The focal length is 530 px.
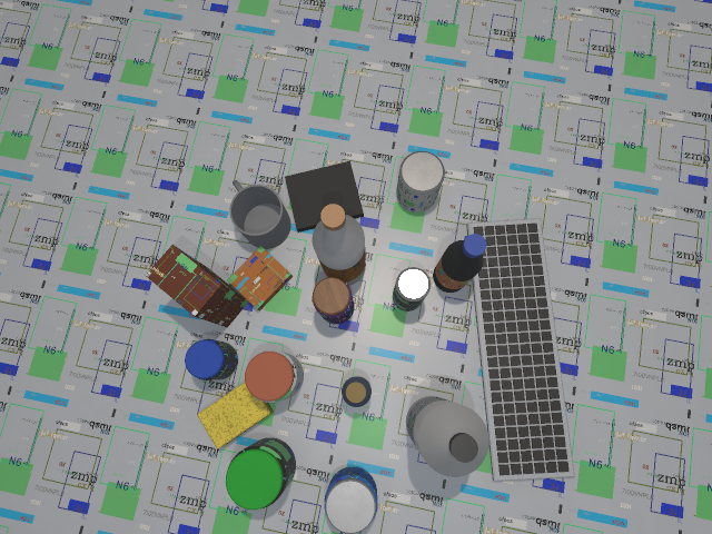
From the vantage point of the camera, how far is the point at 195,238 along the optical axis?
96.2 centimetres

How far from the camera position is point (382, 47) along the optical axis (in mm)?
1029

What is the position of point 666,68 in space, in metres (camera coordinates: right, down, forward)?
(0.589, -0.376, 1.004)

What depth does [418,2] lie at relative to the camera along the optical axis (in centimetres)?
104.6

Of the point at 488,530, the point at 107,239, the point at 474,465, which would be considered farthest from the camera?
the point at 107,239

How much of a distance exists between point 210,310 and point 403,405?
35.5 cm

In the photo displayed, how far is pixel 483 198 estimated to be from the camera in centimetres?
96.3

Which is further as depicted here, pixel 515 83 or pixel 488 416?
pixel 515 83

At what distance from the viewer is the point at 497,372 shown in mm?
884

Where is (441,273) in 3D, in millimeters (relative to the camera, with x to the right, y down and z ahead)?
(136, 10, 846)

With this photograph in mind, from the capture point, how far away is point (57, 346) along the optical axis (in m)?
0.929

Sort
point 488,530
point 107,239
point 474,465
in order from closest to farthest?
point 474,465 < point 488,530 < point 107,239

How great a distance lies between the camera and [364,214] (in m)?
0.963

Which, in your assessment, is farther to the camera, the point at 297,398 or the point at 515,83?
the point at 515,83

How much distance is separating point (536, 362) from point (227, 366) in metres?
0.509

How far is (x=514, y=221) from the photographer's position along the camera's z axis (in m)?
0.938

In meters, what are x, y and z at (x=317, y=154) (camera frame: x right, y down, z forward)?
(-0.072, -0.211, 0.988)

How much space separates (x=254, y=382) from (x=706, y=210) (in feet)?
2.757

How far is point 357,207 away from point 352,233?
22.8 centimetres

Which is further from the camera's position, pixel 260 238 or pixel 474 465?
pixel 260 238

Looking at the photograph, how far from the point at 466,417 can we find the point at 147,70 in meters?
0.874

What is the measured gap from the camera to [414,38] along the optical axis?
1.031 m

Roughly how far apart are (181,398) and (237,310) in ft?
0.579
